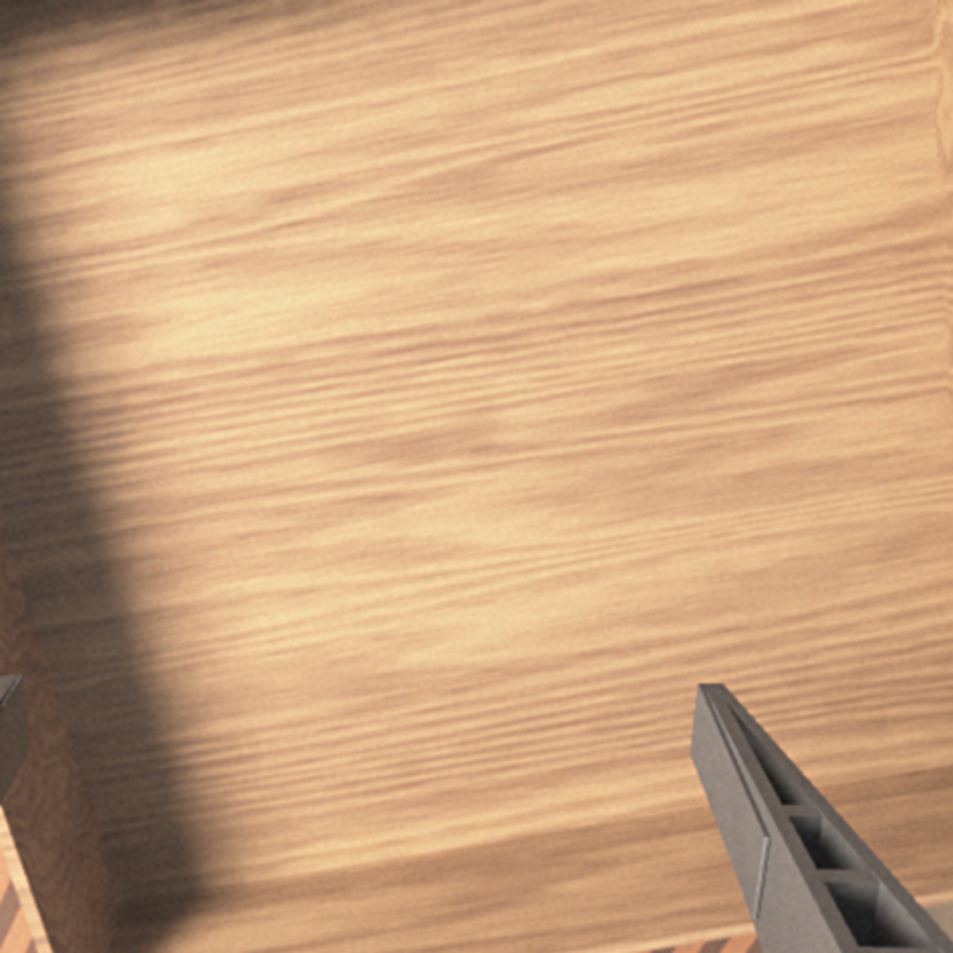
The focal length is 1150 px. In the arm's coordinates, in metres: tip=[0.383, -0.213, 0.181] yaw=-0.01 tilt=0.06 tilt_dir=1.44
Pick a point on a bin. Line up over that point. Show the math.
Bin: at (450, 440)
Going straight down, the gripper lands at: (382, 424)
Gap right in the picture: about 0.018 m
Gap up in the picture: about -0.004 m
Picture right, in the arm's axes = (cos(yaw), sin(yaw)) = (cos(-0.01), sin(-0.01)) = (1.000, -0.010)
Picture up, in the arm's axes = (-sin(yaw), cos(yaw)) = (0.010, 1.000)
Move = gap right * picture right + gap up * picture up = 0.018 * (1.000, -0.010) + (-0.004) * (0.010, 1.000) = (0.018, -0.004) m
New position = tip + move = (0.383, -0.213) + (0.018, -0.004) = (0.401, -0.217) m
Distance to move = sqrt(0.018^2 + (-0.004)^2) = 0.018 m
Lined up before moving (within 0.02 m)? 0.018 < 0.02, so yes
